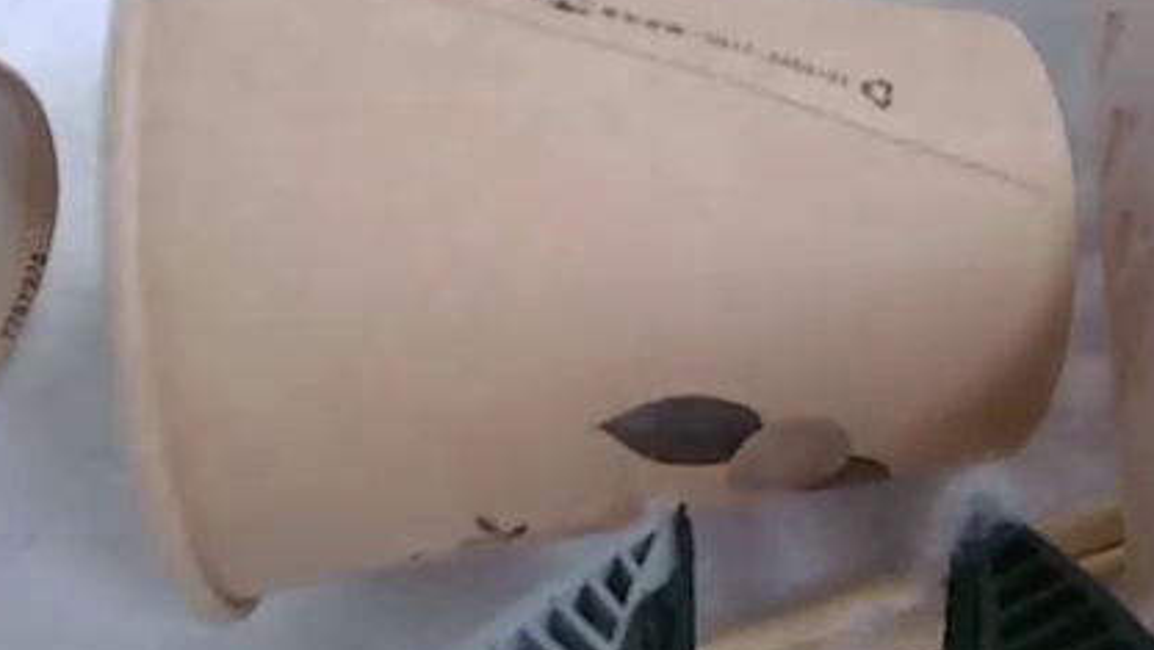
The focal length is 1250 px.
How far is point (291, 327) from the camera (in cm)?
9.8
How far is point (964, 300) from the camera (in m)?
0.116
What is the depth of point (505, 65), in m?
0.106
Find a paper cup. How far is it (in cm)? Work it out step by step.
Position in the image: (599, 242)
Endpoints: (109, 255), (1072, 191)
Apparent size = √((1072 − 109)² + (255 − 191)²) = 965 px
Actual size ≈ 8.3 cm
Depth = focal length × actual size / apparent size = 1250 × 8.3 / 965 = 10.8 cm
